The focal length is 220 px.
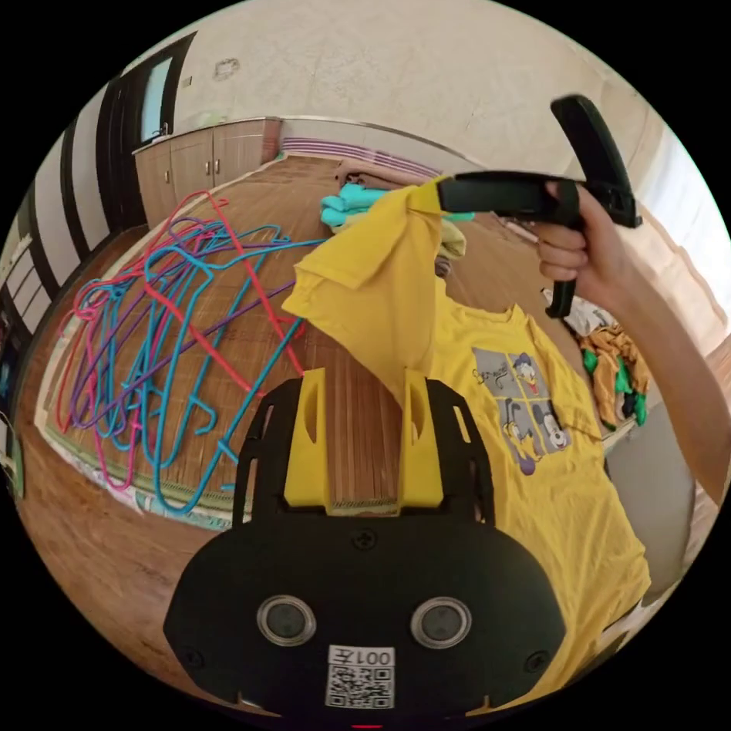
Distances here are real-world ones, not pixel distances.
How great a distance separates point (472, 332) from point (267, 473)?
331 mm

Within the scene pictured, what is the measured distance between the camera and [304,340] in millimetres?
242

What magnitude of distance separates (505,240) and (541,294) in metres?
0.475

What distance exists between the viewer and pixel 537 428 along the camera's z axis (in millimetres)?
241

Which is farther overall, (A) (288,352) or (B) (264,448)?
(A) (288,352)

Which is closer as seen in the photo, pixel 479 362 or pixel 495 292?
pixel 479 362

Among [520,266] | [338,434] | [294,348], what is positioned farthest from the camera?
[520,266]

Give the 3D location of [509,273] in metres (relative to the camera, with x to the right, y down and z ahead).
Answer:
(0.455, -0.296, 0.567)

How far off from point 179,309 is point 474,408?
1.298 feet

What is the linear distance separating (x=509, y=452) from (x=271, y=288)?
366 millimetres

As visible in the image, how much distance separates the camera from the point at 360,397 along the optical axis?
21.8cm

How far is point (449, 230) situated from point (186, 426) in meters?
0.476

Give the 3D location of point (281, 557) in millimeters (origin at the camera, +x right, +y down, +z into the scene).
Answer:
(-22, 48, 39)

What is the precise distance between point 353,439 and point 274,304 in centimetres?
19.3

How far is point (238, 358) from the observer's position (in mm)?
210

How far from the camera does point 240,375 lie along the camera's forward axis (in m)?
0.200

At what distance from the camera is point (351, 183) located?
0.277 meters

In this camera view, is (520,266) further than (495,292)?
Yes

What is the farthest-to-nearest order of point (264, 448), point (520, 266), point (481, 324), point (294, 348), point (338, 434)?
point (520, 266)
point (481, 324)
point (294, 348)
point (338, 434)
point (264, 448)

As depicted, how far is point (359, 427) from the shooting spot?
200 mm

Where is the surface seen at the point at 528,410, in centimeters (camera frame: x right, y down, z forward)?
(23.3, 6.3, 25.5)

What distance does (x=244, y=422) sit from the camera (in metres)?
0.178

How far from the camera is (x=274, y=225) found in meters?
0.374
